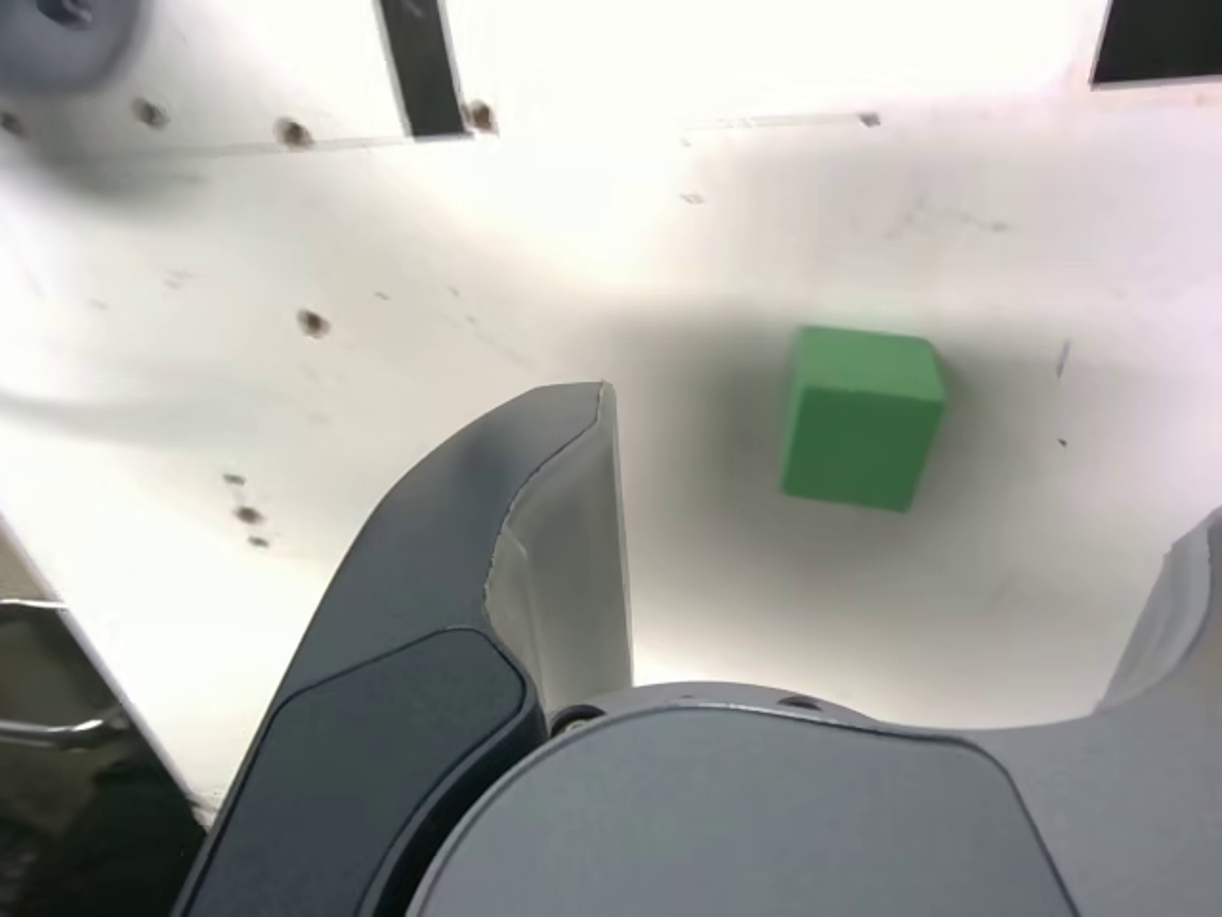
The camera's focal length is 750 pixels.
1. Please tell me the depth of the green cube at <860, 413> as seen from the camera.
Approx. 0.208 m
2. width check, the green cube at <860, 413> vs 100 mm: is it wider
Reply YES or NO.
NO
